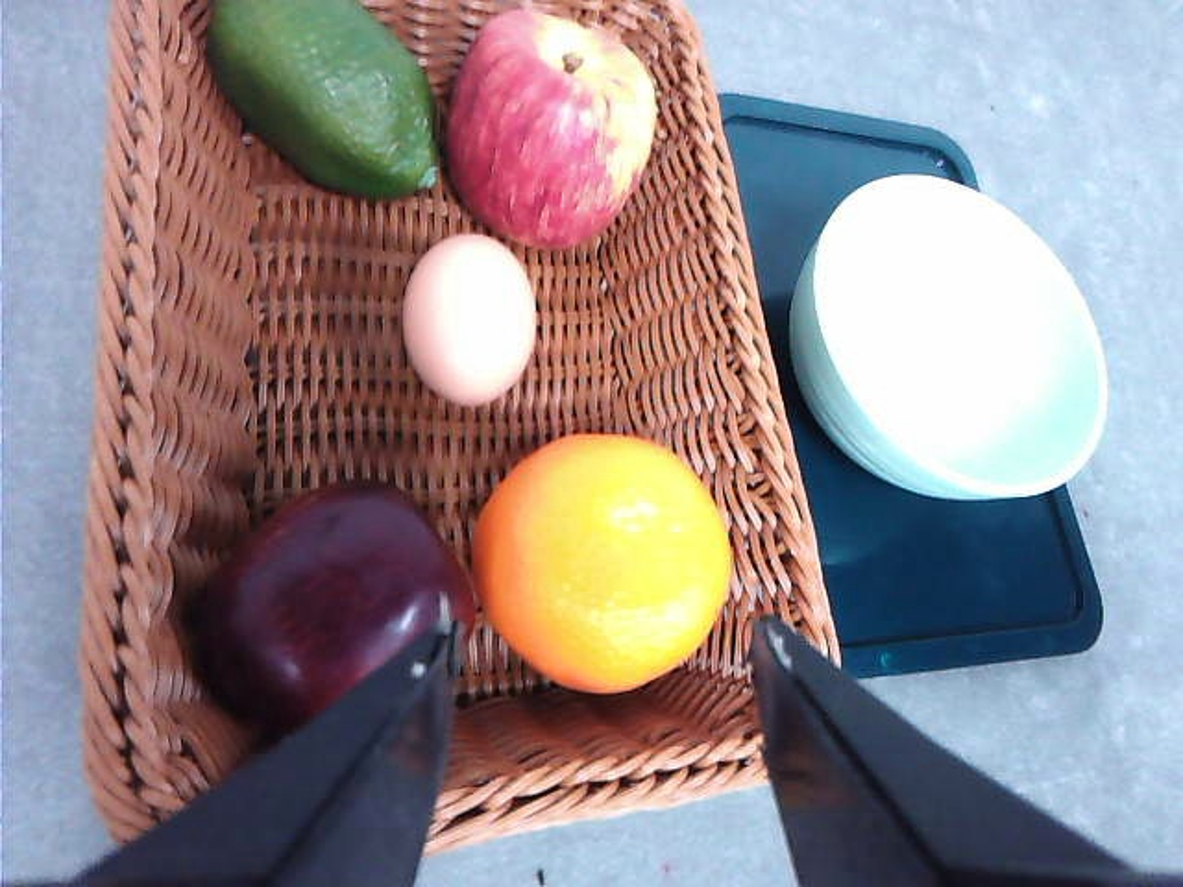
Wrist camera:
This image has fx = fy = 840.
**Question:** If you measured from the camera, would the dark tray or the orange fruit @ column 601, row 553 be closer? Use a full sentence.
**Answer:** From the camera's viewpoint, the closer of the dark tray and the orange fruit @ column 601, row 553 is the orange fruit.

